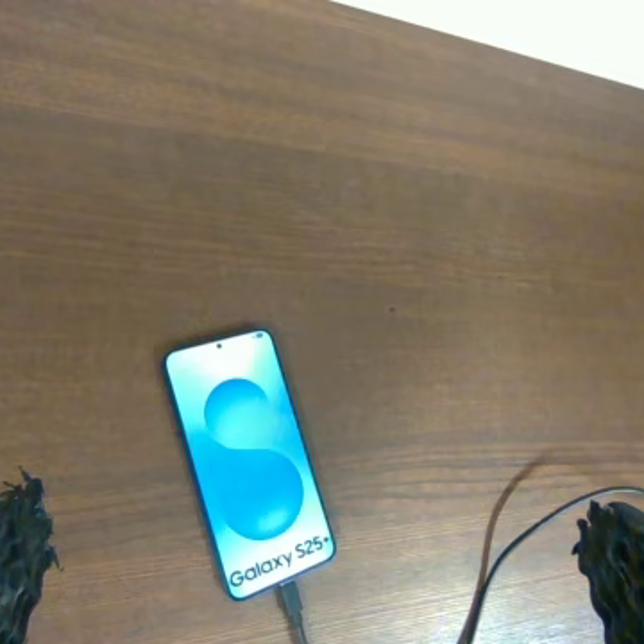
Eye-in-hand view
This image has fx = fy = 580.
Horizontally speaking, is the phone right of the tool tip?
No.

